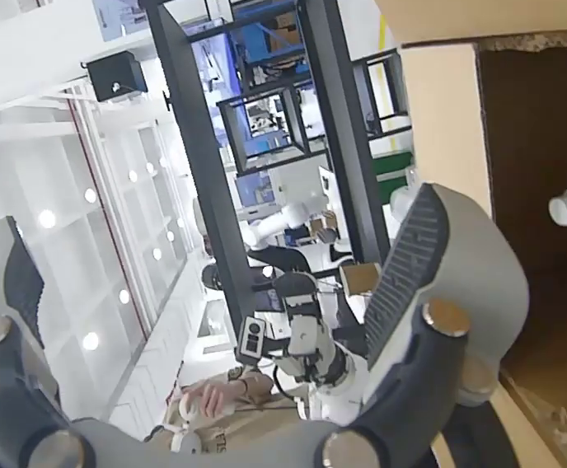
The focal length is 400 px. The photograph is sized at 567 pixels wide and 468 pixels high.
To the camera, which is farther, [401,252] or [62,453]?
[401,252]

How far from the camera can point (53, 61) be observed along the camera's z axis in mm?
2817

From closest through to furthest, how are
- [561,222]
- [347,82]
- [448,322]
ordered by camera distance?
1. [448,322]
2. [561,222]
3. [347,82]

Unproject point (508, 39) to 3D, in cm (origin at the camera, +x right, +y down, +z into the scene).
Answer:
(9.3, -7.8, 16.2)

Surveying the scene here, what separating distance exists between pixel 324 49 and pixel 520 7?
2.462 feet

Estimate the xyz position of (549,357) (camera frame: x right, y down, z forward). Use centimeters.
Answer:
(17.8, 8.4, 30.3)

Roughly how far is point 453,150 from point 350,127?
21.06 inches

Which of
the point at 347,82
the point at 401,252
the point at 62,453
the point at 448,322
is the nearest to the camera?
the point at 62,453

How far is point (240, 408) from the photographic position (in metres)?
1.12

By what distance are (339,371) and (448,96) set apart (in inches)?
17.00

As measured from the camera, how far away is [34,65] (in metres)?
2.80

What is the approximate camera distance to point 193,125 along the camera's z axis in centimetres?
78.8

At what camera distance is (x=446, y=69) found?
22.6 cm

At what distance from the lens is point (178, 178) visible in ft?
19.08

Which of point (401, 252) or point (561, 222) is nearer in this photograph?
point (401, 252)

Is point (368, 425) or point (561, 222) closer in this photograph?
point (368, 425)

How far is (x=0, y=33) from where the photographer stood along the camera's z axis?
2676 millimetres

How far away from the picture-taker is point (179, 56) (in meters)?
0.79

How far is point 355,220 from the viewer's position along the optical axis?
1080 millimetres

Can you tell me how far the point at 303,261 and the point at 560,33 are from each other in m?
1.71

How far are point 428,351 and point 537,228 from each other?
32.2cm

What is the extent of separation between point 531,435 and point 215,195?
2.222 feet

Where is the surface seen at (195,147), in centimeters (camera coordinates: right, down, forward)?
(-18.0, -16.6, 77.9)
